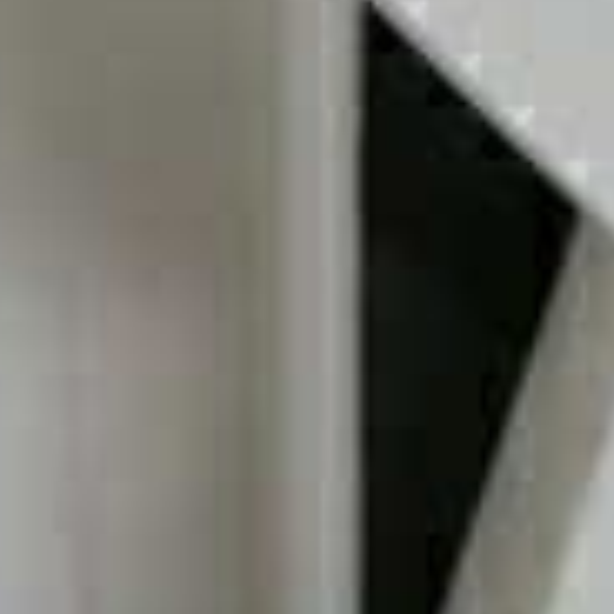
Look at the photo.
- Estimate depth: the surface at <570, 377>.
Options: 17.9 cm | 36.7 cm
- 17.9 cm
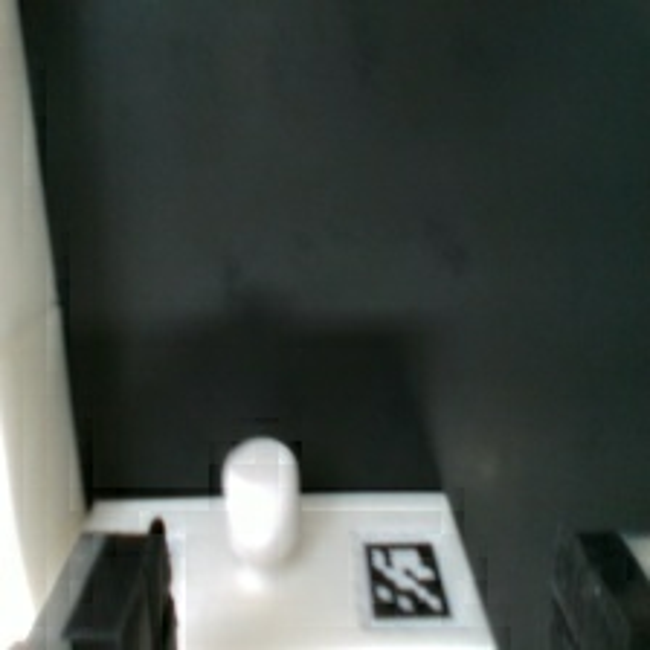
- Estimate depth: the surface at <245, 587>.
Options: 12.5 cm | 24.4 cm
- 12.5 cm
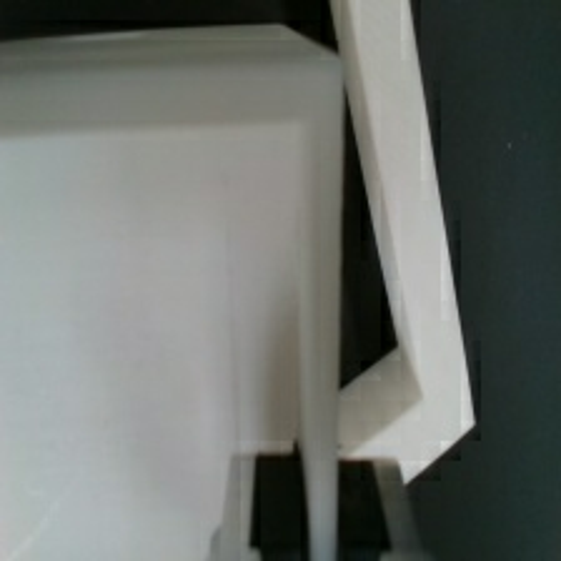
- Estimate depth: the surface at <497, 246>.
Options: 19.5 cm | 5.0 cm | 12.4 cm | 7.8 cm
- 19.5 cm
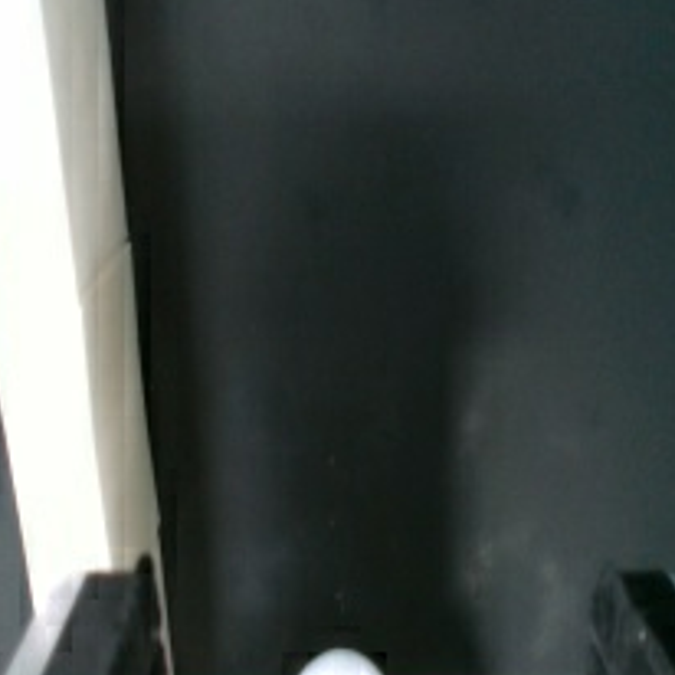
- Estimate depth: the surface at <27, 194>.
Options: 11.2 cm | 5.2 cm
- 11.2 cm
